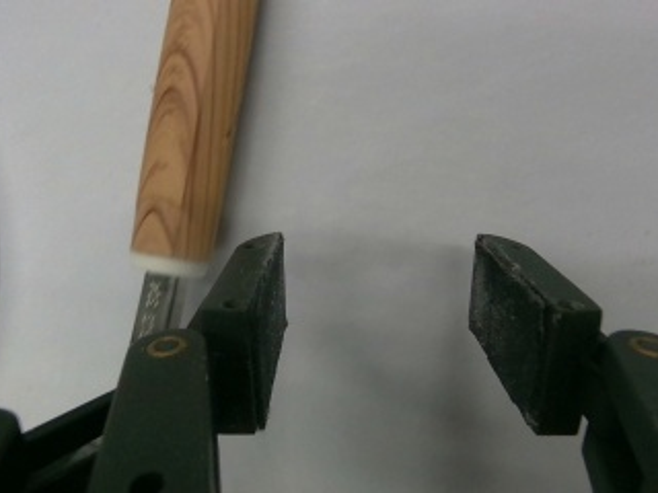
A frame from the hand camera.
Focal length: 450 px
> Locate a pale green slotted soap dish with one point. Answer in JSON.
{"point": null}
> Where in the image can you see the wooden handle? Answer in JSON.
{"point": [192, 124]}
